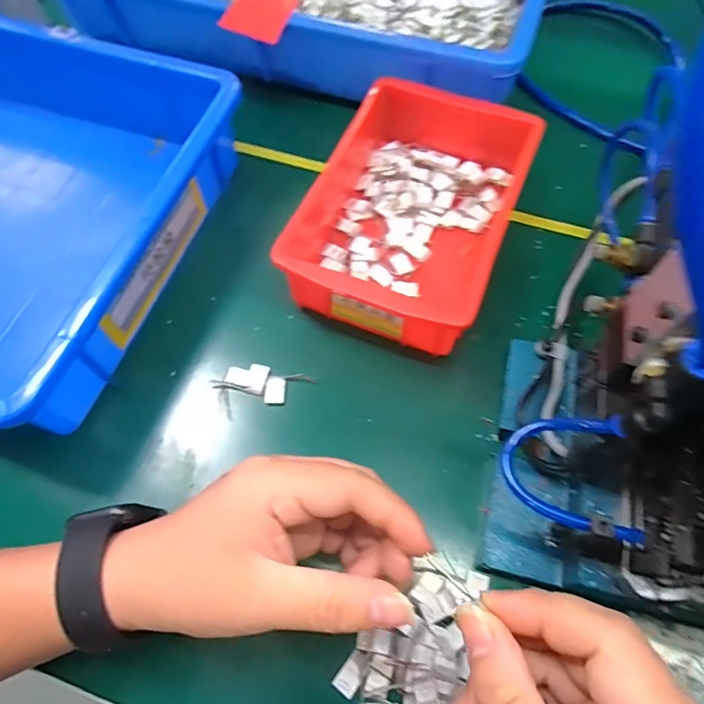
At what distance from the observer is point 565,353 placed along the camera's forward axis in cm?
32.5

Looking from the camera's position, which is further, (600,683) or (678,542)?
(678,542)

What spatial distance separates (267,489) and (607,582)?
0.184m

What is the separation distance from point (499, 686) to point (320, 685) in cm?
14.0

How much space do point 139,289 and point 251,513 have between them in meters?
0.194

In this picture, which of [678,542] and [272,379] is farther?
[272,379]

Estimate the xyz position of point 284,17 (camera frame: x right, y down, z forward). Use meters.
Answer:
(-0.051, -0.255, 0.382)

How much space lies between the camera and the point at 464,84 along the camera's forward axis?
389mm

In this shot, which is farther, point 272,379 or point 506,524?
point 272,379

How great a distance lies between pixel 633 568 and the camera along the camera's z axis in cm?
24.8

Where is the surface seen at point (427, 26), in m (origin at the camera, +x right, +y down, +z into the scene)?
(0.071, -0.308, 0.475)

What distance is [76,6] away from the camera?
45.8 cm

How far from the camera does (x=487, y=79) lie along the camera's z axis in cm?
38.2

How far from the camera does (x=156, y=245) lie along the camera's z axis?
34.0 centimetres

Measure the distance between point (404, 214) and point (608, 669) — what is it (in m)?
0.316

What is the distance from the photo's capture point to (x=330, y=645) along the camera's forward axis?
282 millimetres

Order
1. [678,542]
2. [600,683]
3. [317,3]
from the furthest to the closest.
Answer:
[317,3], [678,542], [600,683]

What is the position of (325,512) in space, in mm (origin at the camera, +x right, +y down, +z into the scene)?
(-11, 69, 217)

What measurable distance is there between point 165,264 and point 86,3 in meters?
0.287

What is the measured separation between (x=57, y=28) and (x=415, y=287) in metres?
0.421

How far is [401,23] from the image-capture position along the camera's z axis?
475 mm

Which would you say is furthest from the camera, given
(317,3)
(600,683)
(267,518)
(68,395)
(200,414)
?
(317,3)

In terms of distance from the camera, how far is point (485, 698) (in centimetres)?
17.5
